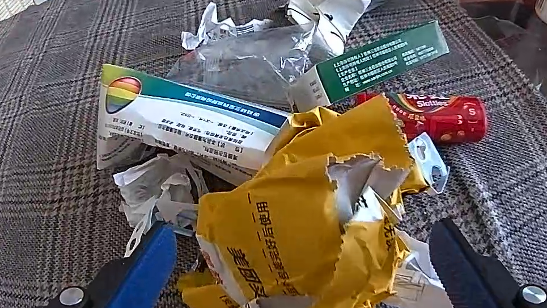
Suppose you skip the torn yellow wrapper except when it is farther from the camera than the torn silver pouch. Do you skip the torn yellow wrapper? yes
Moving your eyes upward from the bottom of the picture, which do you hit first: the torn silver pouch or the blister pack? the blister pack
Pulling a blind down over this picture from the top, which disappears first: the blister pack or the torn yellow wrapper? the blister pack
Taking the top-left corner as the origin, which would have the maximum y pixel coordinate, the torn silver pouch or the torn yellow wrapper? the torn yellow wrapper
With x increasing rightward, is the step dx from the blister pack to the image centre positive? no
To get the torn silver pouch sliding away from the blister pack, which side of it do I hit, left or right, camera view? right
